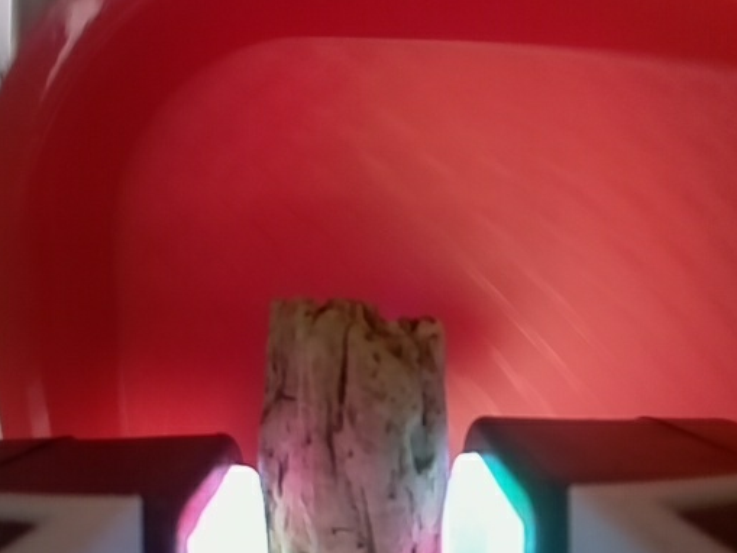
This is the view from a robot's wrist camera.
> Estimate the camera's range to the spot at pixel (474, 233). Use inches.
4.7in
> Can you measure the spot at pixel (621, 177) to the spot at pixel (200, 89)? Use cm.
10.4cm
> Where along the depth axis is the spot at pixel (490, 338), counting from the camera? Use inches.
4.8in
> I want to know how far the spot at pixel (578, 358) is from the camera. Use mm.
125mm
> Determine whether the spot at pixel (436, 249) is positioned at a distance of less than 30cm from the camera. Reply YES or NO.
YES
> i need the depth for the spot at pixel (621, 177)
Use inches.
4.8in
